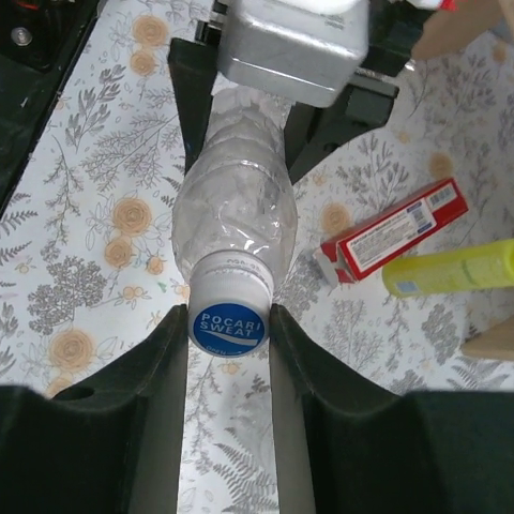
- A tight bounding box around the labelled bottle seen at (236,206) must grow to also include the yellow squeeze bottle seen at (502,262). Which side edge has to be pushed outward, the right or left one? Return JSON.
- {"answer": "right"}
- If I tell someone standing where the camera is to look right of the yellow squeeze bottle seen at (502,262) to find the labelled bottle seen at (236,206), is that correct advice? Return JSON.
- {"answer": "no"}
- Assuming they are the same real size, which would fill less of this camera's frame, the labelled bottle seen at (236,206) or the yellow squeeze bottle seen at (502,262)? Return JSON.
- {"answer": "the yellow squeeze bottle"}
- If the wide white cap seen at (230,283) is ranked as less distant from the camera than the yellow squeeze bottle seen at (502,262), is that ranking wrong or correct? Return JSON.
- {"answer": "correct"}
